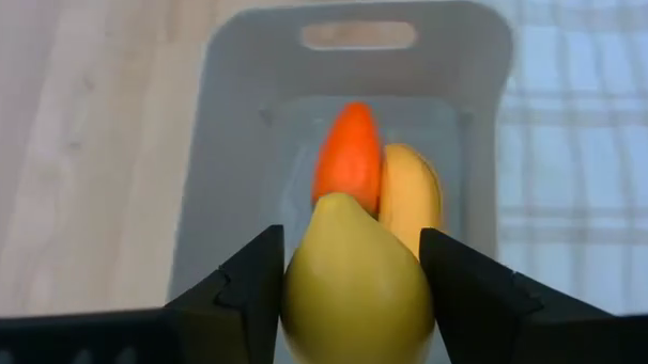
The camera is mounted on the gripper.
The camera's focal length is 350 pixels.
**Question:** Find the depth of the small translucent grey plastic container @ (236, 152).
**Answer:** about 0.199m

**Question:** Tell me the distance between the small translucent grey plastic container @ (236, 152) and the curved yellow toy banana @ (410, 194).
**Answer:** about 0.099m

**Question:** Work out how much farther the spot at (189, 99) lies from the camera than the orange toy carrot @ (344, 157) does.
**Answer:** about 0.065m

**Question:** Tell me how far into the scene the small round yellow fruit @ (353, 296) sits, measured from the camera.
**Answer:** about 0.090m

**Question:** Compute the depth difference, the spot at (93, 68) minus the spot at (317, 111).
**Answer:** about 0.042m

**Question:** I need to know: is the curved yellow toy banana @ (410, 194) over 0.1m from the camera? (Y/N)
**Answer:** Y

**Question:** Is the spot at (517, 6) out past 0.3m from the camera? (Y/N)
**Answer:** N

